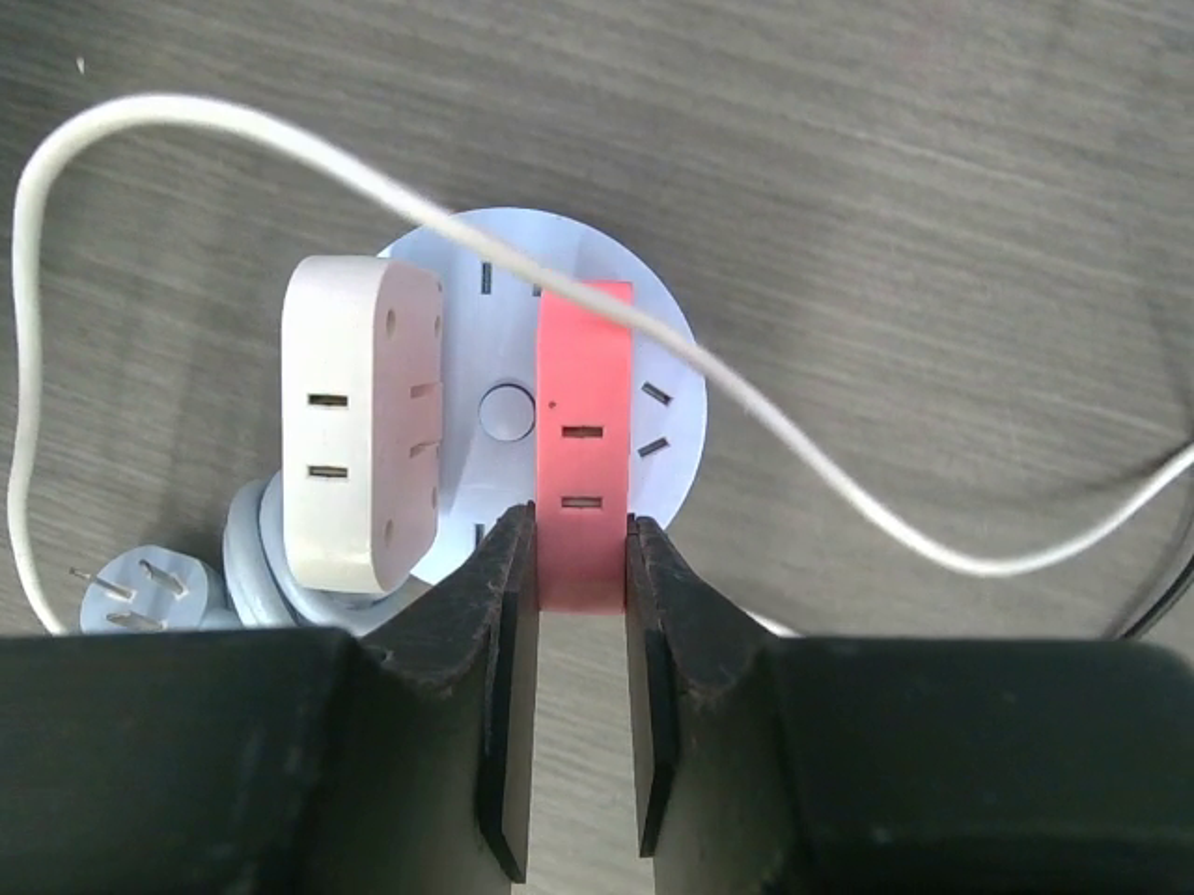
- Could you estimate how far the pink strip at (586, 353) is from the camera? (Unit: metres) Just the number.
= 0.124
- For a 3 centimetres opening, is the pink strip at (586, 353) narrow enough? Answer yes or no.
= yes
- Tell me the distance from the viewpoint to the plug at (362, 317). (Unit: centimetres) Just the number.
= 12.4
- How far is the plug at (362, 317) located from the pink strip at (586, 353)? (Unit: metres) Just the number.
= 0.039
